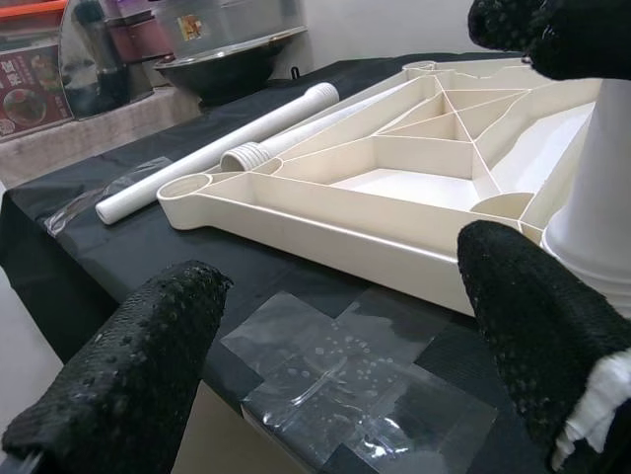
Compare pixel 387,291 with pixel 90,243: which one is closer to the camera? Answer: Pixel 387,291.
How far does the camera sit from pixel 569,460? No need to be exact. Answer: 6 cm.
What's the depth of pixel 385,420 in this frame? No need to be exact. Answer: 18 cm.
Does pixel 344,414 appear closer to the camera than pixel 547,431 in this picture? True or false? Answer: False.
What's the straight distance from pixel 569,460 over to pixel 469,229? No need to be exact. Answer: 5 cm.
